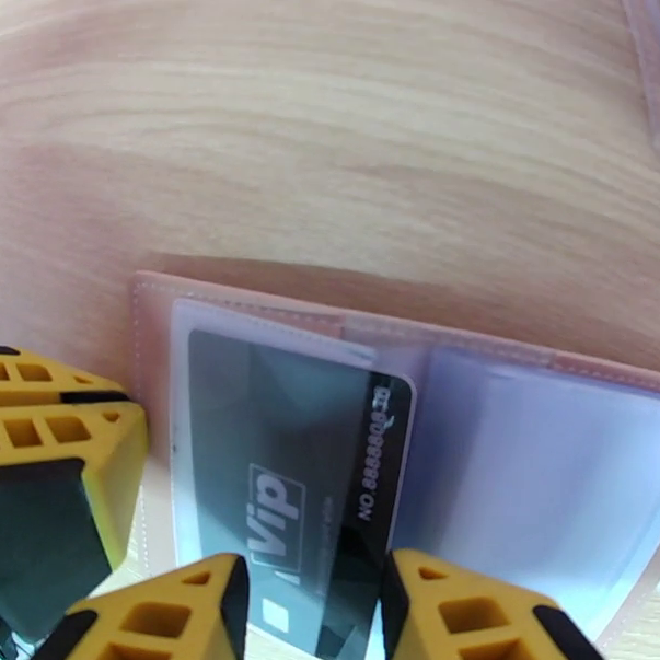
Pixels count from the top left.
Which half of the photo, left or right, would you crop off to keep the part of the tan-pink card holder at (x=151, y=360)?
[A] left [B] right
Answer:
B
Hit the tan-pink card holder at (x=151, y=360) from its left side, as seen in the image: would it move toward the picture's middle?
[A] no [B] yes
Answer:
B
